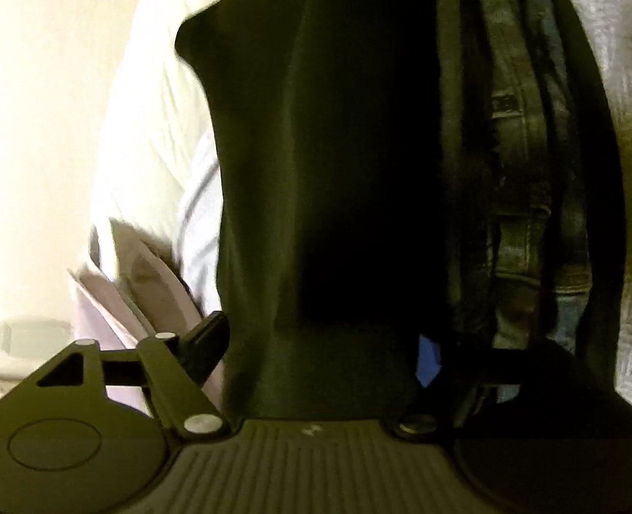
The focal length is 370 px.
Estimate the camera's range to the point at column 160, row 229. ~65.8cm
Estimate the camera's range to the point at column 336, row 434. ~6.2cm
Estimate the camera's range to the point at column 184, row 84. ~47.1cm
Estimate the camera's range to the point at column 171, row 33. ~42.1cm
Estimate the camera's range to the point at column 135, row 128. ~54.2cm
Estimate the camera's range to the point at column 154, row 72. ~46.8cm
